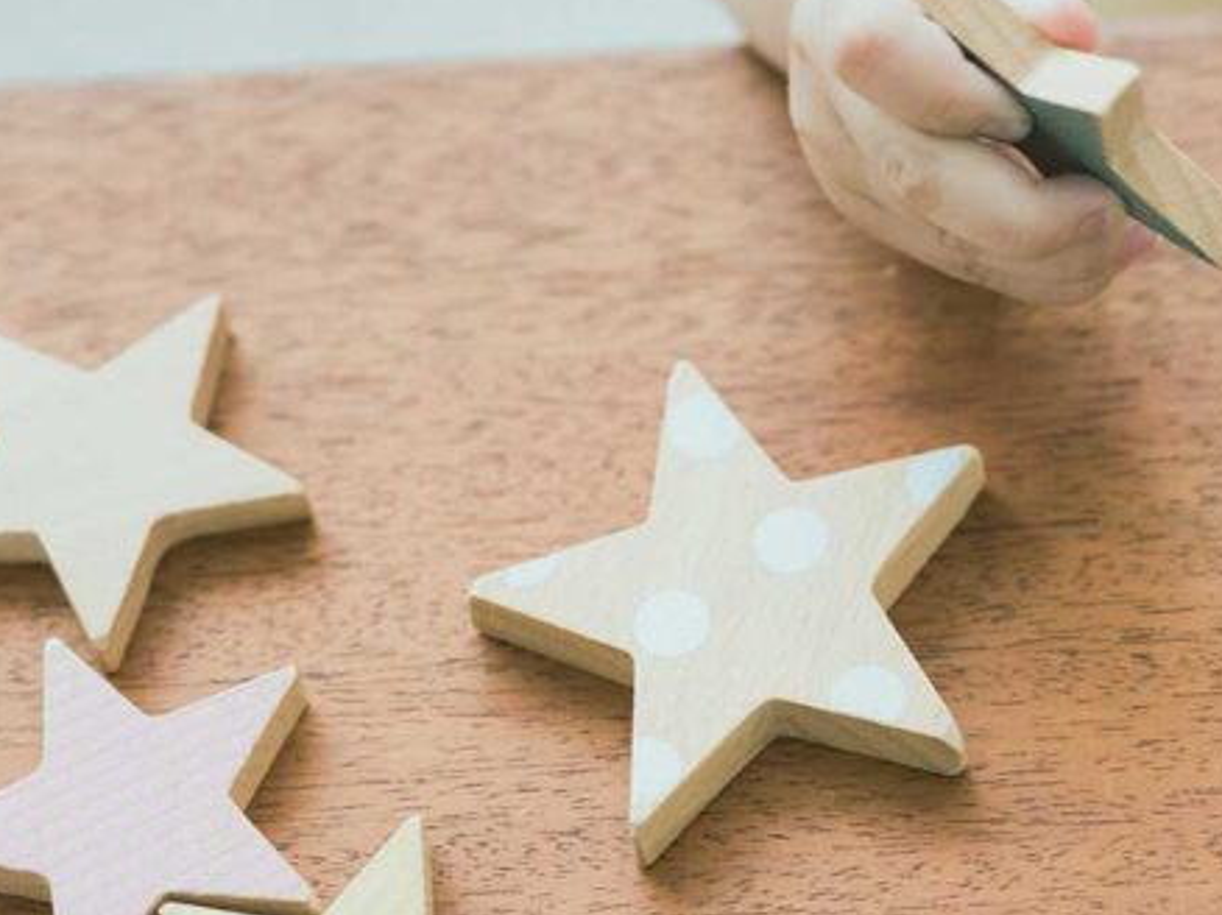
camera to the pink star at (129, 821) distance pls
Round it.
53 cm
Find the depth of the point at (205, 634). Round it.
55 cm
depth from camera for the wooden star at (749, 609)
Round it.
54 cm
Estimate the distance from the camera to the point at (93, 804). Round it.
53 cm
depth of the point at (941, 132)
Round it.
55 cm
